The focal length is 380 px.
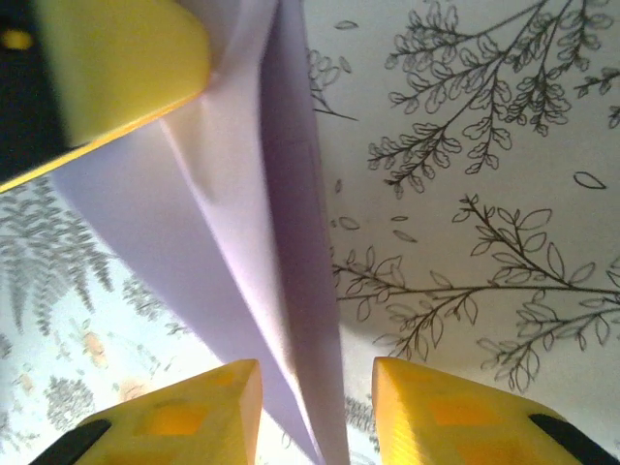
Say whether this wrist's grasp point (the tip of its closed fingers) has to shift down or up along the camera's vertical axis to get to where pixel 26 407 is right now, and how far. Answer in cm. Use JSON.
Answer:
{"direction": "down", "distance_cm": 6.4}

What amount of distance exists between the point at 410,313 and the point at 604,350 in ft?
0.134

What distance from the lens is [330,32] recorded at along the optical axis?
8.4 centimetres

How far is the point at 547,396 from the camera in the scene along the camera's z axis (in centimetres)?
8.7

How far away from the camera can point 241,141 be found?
0.100 metres

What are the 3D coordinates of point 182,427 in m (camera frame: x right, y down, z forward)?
(-0.025, 0.038, 0.072)

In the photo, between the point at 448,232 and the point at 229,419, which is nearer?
the point at 229,419

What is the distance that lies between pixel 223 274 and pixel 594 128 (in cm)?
9.9

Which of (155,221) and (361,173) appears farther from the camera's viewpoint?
(155,221)

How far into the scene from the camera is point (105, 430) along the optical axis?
6.1cm

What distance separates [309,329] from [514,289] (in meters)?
0.055

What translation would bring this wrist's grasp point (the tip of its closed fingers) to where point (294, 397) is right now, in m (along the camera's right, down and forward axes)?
(-0.007, 0.017, 0.027)

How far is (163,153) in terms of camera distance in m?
0.113

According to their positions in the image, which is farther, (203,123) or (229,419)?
(203,123)

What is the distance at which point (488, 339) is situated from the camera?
89 millimetres

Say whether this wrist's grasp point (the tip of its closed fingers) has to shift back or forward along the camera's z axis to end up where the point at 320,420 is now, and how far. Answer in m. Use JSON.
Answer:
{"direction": "forward", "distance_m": 0.024}

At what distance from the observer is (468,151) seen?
7.9 cm

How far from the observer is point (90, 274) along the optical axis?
149 mm

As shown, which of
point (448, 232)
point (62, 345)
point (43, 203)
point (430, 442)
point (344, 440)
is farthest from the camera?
point (62, 345)

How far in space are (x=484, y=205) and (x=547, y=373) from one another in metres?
0.042

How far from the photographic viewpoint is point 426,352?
0.097 m

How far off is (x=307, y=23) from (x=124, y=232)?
0.305 feet

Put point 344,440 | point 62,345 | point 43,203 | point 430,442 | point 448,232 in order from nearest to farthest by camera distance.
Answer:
1. point 430,442
2. point 448,232
3. point 344,440
4. point 43,203
5. point 62,345

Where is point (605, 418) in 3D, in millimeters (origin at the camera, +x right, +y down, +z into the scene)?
(65, 41, 83)

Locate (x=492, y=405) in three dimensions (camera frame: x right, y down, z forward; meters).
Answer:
(0.032, 0.031, 0.066)

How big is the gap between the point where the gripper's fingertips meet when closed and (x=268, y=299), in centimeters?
2.8
